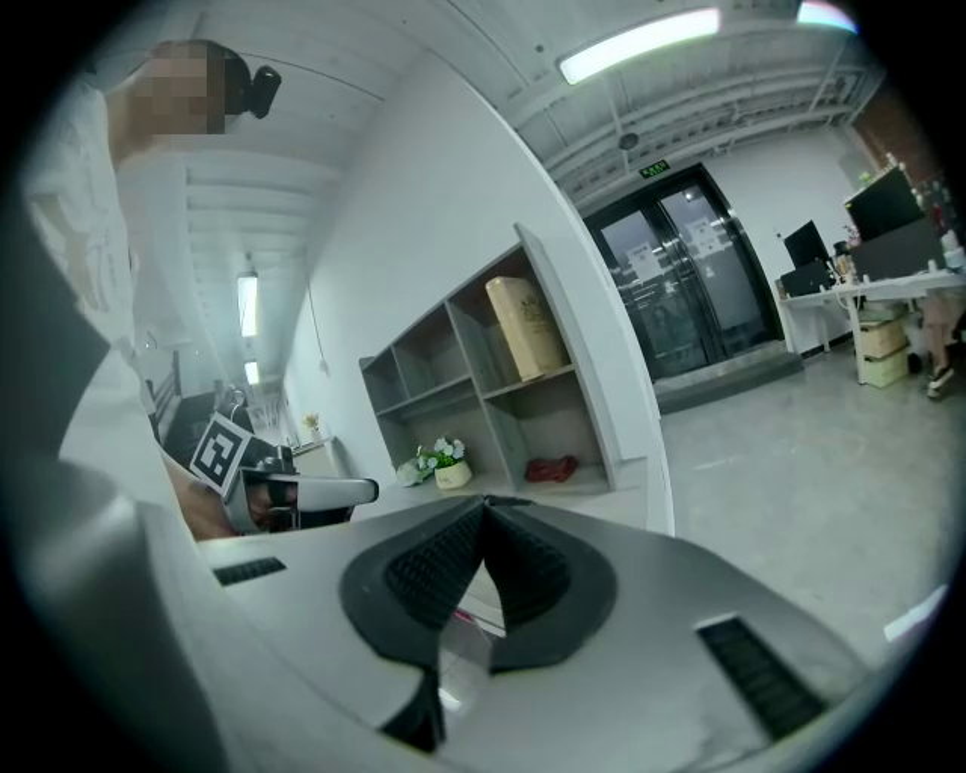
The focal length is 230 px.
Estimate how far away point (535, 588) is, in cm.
6.2
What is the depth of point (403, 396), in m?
1.055
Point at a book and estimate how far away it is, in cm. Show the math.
Location: (524, 325)
Opposite edges: (508, 276), (546, 373)
Size in the image = √((546 - 508)² + (373 - 276)²) = 104 px
Actual size ≈ 22.8 cm
Depth = focal length × actual size / size in the image = 230 × 22.8 / 104 = 50.4 cm
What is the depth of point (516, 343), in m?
0.462
